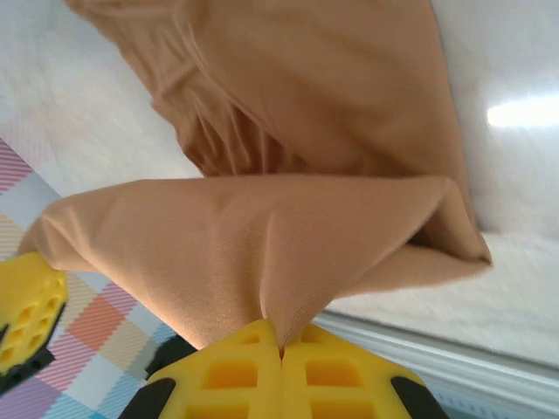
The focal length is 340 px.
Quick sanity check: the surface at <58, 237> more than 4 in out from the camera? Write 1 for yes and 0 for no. 1
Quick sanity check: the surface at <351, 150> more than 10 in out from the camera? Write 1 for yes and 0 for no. 0
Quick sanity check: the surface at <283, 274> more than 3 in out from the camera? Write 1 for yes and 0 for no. 1
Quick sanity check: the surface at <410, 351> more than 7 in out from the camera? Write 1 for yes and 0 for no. 1
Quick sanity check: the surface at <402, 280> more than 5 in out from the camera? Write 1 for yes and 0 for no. 1
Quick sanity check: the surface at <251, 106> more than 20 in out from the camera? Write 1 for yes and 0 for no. 0
